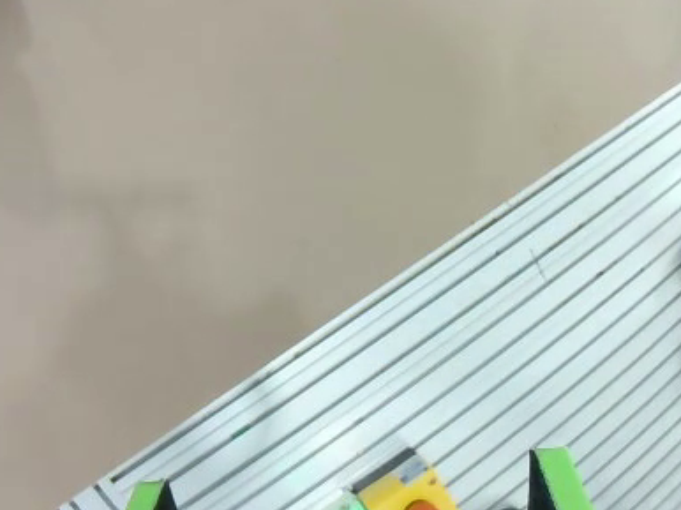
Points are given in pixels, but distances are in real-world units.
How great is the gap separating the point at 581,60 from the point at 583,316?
299mm

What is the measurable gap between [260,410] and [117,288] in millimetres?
225

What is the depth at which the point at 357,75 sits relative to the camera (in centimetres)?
43.9

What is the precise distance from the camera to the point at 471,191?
47.0cm

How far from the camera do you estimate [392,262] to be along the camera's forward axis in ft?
1.50

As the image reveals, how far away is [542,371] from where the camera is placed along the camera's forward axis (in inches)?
26.01

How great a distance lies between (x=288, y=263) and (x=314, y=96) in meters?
0.12

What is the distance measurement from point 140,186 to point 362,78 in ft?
0.56

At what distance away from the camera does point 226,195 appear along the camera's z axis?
420mm

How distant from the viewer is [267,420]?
1.907 feet

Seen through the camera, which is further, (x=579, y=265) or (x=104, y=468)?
(x=579, y=265)

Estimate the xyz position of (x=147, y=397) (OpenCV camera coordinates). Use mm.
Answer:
(-131, 95, 414)

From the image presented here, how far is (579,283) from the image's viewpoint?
66.5 centimetres

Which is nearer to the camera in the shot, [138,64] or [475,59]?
[138,64]

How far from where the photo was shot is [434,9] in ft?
1.48

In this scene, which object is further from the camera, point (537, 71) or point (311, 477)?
point (311, 477)

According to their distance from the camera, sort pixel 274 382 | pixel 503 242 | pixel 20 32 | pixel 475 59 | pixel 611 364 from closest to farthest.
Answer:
pixel 20 32
pixel 475 59
pixel 274 382
pixel 503 242
pixel 611 364

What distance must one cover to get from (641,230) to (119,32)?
0.58m

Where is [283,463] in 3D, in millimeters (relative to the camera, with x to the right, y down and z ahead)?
(-55, 197, 587)

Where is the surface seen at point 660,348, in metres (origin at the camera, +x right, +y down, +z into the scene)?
(0.390, 0.109, 0.709)

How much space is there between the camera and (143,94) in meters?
0.40

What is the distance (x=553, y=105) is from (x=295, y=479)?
412mm

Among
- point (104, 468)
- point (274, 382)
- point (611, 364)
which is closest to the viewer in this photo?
point (104, 468)
